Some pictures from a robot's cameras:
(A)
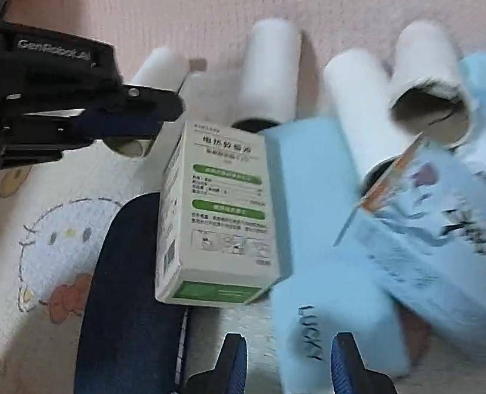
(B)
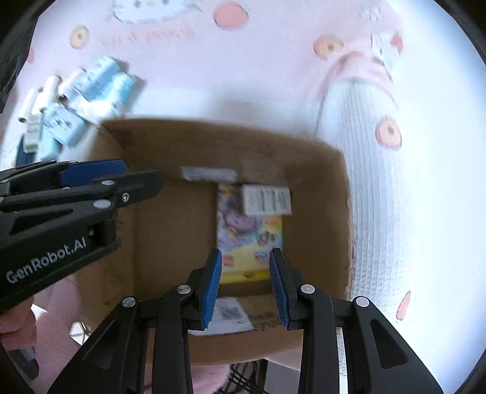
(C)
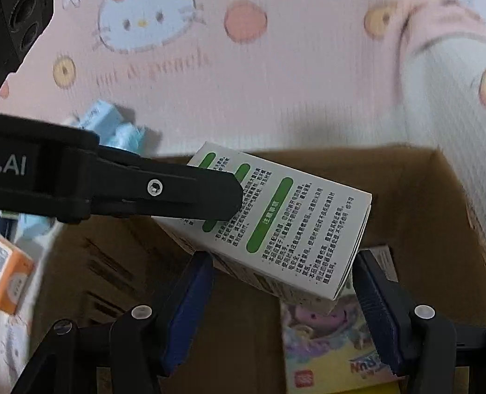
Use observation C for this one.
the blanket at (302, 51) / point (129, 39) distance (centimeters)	32
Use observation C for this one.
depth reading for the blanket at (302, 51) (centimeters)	46
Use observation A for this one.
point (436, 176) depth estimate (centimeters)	12
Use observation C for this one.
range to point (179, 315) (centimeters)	8
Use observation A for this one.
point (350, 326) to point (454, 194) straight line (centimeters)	7
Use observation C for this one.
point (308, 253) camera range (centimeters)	11
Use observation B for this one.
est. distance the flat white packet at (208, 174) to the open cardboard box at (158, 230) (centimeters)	13
